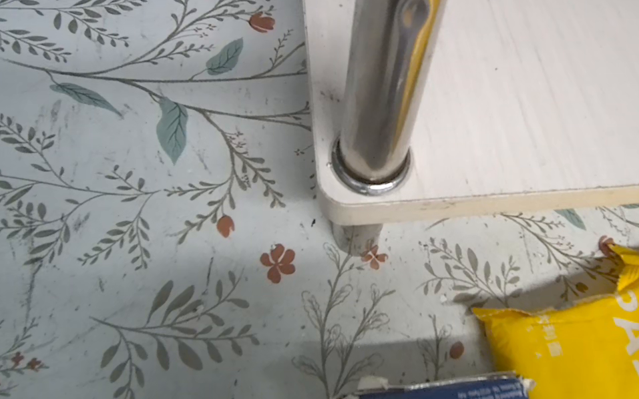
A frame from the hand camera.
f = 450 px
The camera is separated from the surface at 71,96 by 10.1 in.
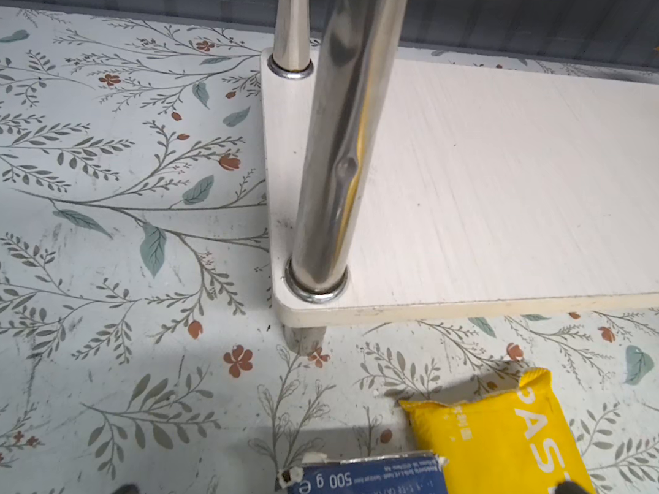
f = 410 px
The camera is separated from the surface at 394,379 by 9.4 in.
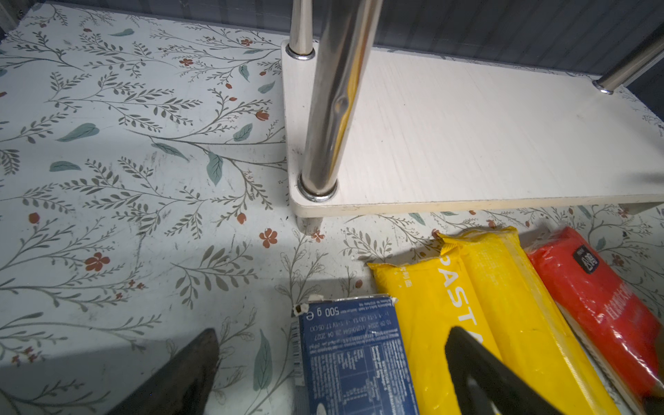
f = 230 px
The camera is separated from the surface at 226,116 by 10.7 in.
